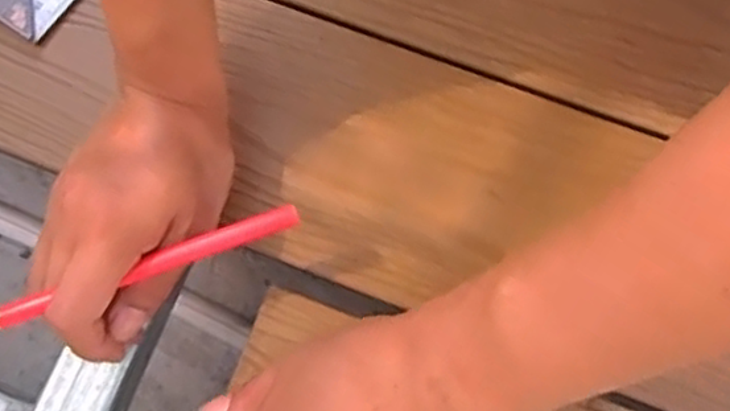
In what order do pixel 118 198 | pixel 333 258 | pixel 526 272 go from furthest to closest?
1. pixel 333 258
2. pixel 118 198
3. pixel 526 272

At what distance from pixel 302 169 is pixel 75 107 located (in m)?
0.140

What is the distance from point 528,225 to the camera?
458 millimetres

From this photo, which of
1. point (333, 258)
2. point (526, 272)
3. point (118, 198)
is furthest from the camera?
point (333, 258)

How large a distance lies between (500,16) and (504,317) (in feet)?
0.751

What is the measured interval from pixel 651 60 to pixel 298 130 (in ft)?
0.678

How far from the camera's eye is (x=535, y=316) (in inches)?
12.08

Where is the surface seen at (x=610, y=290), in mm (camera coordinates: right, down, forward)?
(82, 27, 285)

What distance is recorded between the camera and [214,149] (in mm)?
425

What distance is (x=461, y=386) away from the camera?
0.336 m

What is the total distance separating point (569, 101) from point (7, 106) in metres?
0.326

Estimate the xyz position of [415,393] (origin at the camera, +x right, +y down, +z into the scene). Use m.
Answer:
(0.021, 0.077, 0.355)

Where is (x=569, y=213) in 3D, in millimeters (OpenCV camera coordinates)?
(112, 3, 461)

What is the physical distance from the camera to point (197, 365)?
58.0cm

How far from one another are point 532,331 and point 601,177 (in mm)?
183

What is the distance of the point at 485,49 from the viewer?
0.483m

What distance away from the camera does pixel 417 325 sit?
35.3 centimetres

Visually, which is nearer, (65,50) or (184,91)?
(184,91)

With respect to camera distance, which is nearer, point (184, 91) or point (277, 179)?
point (184, 91)

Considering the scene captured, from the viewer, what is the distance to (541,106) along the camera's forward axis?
48.0 centimetres

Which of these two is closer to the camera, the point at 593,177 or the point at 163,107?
the point at 163,107

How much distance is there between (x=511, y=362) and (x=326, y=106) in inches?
8.02

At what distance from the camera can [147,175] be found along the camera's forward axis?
0.397m
